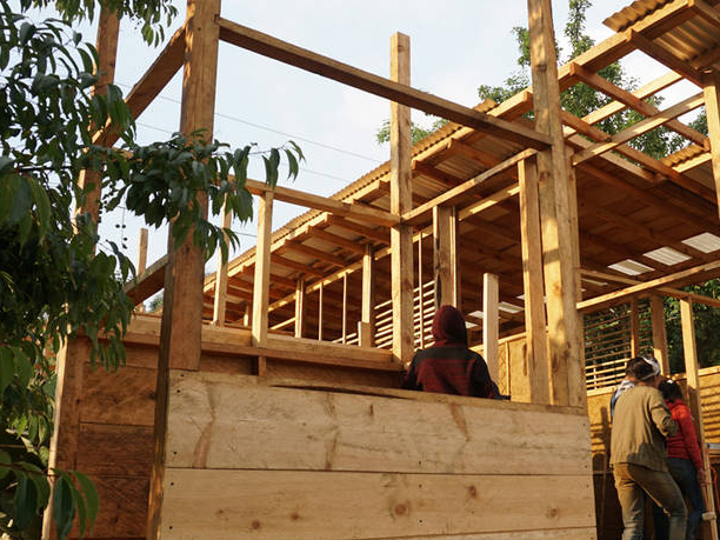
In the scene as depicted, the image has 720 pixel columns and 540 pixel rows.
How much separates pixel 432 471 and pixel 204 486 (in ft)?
3.57

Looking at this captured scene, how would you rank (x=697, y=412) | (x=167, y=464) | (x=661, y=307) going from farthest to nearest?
1. (x=661, y=307)
2. (x=697, y=412)
3. (x=167, y=464)

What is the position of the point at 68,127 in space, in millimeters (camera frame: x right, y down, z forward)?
(-1077, -531, 3200)

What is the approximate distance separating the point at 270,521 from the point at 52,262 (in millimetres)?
1369

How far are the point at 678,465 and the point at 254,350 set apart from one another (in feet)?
12.3

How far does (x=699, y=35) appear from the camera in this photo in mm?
6070

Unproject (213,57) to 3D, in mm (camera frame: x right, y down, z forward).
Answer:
(-683, -1010, 3981)

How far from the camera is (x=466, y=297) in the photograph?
40.7 ft

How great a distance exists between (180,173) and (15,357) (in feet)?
3.74

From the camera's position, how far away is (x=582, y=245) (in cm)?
982

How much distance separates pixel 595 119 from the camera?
24.2ft

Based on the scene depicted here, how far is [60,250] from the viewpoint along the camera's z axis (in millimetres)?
3348

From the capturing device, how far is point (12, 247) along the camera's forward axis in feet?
11.3

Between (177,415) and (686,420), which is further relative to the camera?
(686,420)

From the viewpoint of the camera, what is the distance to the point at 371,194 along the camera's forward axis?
904 cm

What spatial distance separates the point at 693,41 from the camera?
242 inches

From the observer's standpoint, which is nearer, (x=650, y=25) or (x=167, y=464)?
(x=167, y=464)

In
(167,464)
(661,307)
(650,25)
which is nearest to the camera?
(167,464)

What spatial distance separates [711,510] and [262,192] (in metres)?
5.32

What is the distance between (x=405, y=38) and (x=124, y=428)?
535cm

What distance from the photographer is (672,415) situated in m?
6.67

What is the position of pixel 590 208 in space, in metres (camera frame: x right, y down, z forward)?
(2.55, -0.68, 8.74)

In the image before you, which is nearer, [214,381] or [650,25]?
[214,381]
